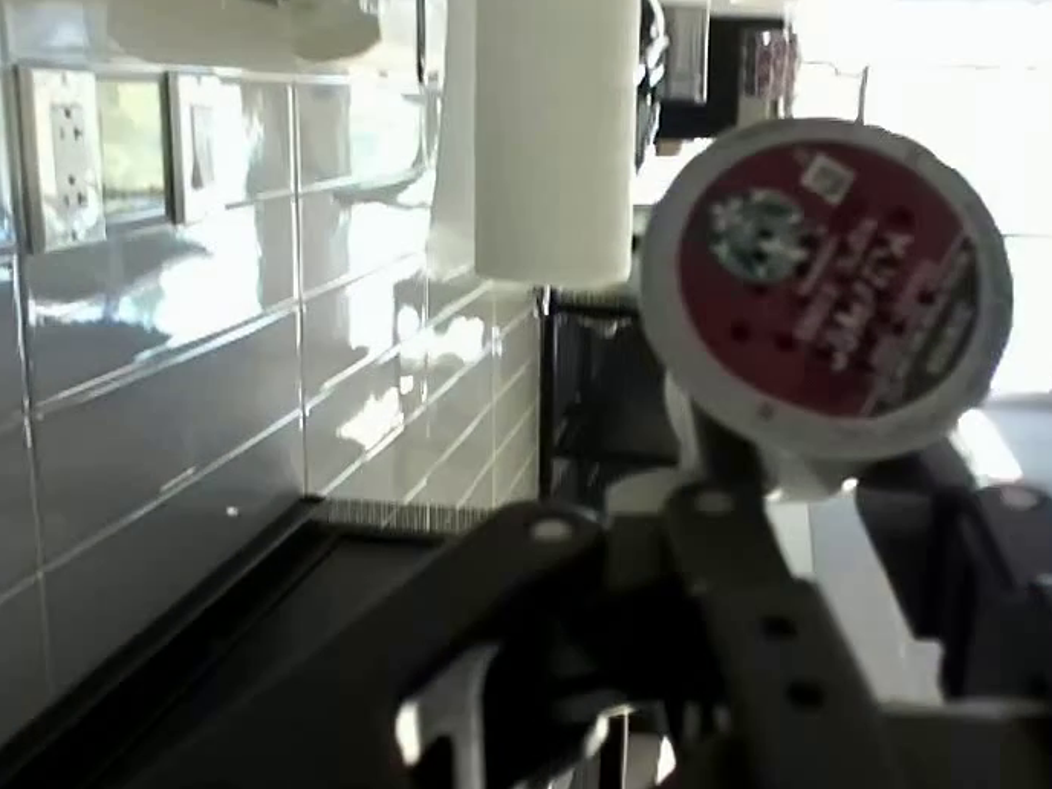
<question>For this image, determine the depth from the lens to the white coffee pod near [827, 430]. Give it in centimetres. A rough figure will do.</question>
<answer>13 centimetres</answer>
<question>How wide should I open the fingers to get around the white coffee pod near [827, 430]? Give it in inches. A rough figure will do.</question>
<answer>2 inches</answer>
